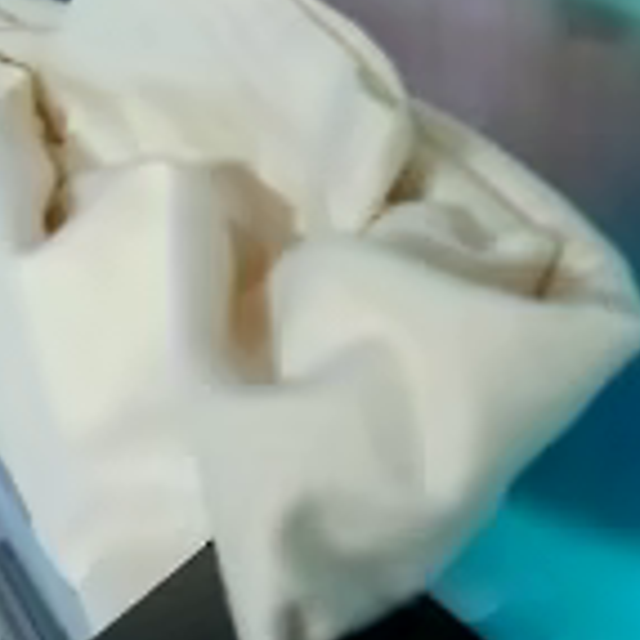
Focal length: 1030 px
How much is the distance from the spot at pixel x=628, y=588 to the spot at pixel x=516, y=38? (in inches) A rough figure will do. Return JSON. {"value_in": 4}
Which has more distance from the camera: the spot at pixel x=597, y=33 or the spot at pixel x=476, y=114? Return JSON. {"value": "spot at pixel x=476, y=114"}
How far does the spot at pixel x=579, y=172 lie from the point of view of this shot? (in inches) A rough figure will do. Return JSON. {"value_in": 7}
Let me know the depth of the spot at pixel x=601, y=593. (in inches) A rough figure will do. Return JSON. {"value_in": 7}
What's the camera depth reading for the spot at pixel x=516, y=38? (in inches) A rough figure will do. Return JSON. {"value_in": 7}
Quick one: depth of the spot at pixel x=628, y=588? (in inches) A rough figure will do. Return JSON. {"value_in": 7}
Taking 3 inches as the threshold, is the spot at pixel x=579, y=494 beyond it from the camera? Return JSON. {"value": true}
